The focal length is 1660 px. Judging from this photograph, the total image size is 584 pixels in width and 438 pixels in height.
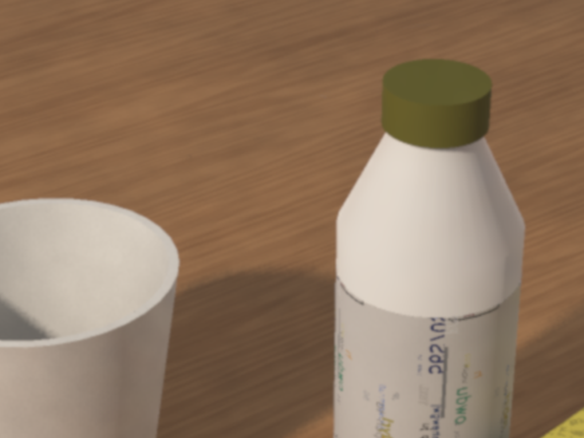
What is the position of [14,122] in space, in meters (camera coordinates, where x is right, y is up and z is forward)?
(-0.127, 0.044, 0.759)

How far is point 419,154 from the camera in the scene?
0.45 meters

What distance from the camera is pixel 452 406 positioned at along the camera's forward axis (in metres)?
0.47

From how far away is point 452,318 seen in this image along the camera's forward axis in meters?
0.46

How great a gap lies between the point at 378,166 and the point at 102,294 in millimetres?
117

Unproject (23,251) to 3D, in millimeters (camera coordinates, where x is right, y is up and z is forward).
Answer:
(-85, -10, 526)

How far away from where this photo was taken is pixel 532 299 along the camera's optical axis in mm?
629

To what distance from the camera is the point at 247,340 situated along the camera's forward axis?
1.985 ft

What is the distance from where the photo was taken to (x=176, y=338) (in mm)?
607

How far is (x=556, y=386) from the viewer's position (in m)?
0.58

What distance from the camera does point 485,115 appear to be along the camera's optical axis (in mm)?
449

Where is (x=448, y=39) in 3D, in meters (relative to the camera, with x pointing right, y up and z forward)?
(0.079, 0.091, 0.841)

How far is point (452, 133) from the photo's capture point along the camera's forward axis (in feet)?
1.46
